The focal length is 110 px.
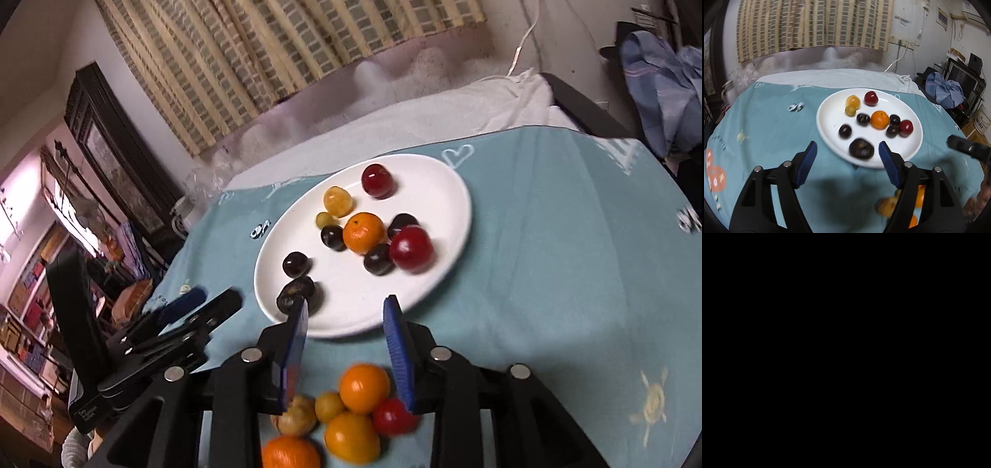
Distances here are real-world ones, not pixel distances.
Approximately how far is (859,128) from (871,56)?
931mm

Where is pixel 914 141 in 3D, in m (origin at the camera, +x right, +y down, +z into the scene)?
(0.151, 0.063, 0.208)

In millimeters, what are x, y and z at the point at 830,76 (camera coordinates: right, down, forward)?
(-76, -171, 481)

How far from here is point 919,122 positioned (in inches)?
9.54

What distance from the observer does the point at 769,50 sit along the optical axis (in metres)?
0.668

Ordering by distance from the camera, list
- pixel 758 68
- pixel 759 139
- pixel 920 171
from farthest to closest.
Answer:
pixel 758 68
pixel 759 139
pixel 920 171

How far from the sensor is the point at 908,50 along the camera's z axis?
36.07 inches

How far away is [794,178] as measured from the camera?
0.197ft

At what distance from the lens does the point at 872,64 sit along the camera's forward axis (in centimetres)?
100.0

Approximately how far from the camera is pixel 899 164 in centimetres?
7.4

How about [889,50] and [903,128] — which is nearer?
[903,128]

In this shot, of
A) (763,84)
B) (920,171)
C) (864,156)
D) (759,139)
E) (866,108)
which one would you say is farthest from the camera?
(763,84)

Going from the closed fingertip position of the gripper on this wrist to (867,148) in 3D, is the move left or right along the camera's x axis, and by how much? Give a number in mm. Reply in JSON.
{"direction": "right", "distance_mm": 35}

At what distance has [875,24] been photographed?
0.667 m

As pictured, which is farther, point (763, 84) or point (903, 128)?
point (763, 84)

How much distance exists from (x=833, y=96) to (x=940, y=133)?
1.096ft

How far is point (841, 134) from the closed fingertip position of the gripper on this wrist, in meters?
0.083

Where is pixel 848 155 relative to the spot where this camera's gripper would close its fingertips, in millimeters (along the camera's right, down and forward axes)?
(2, 33, 37)

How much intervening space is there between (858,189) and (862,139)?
9.1cm

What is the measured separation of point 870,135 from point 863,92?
0.157 metres

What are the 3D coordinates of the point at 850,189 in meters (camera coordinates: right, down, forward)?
(0.005, 0.126, 0.149)

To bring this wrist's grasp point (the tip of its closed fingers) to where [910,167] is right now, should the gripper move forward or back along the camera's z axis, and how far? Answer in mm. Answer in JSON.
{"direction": "back", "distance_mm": 64}

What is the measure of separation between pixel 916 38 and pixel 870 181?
136.1 centimetres

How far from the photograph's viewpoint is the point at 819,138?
22.2cm

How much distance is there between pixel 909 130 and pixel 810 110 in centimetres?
25.1

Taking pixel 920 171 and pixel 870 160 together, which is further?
pixel 870 160

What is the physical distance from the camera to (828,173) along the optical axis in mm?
169
